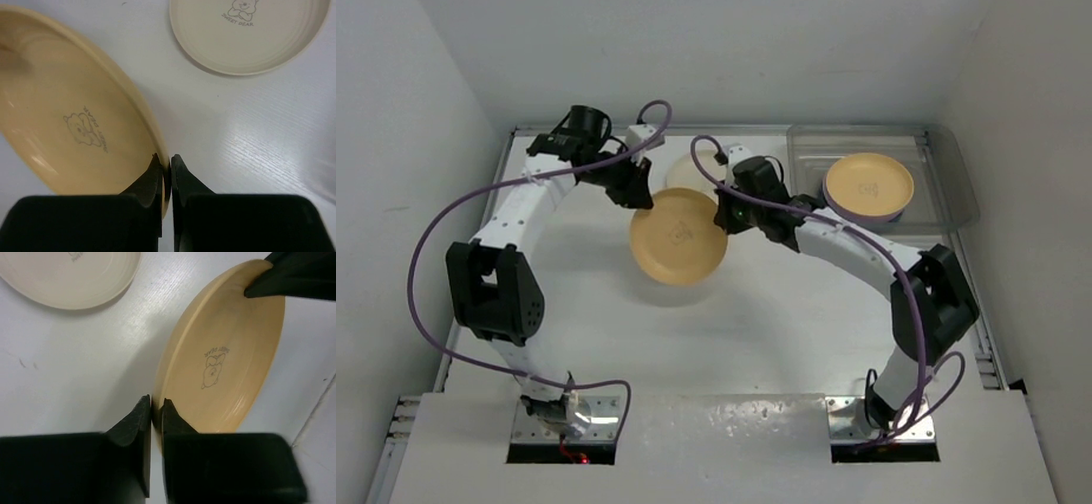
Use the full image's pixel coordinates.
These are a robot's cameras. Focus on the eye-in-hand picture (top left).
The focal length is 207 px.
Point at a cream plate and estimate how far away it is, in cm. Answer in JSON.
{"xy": [246, 31], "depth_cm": 27.9}
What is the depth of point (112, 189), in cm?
18.7
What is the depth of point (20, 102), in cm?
18.6
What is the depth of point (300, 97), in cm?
26.6
